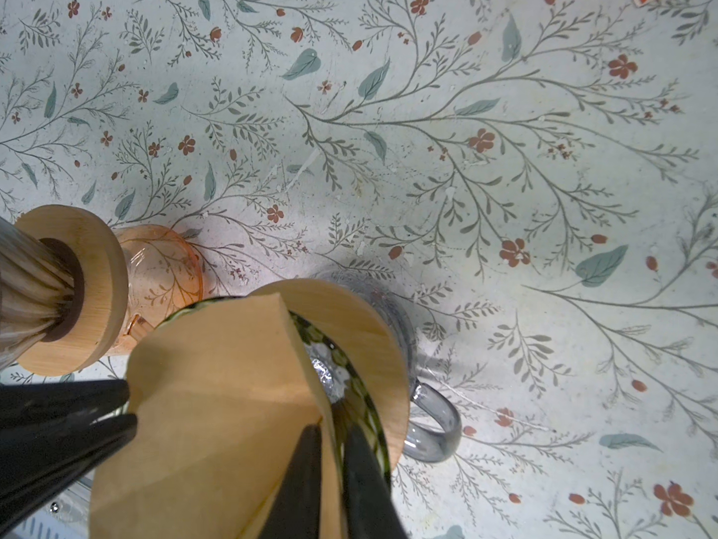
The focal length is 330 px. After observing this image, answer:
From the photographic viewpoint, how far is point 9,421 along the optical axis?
3.00 inches

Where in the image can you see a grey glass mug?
[435, 437]

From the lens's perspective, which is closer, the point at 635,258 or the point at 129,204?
the point at 635,258

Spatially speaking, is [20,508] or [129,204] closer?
[20,508]

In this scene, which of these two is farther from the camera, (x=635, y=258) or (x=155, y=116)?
(x=155, y=116)

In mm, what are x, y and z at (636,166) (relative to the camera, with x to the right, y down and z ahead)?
(173, -61, 221)

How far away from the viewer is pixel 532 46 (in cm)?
23.0

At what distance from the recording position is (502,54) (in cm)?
23.4

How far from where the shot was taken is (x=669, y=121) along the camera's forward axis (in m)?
0.22

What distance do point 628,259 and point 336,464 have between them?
23.0 cm

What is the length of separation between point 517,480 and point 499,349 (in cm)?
8.2

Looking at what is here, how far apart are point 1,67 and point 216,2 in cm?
27.2

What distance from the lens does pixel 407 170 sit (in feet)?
0.81

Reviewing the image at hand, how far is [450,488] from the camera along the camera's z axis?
9.79 inches

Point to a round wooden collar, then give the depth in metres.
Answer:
(368,323), 0.148 metres

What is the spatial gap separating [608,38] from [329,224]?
21.5 centimetres

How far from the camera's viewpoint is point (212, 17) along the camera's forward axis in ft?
0.90

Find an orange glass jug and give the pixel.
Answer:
[162, 271]

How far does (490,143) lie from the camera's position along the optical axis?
9.33 inches

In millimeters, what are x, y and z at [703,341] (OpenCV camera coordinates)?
(204, 39, 218)
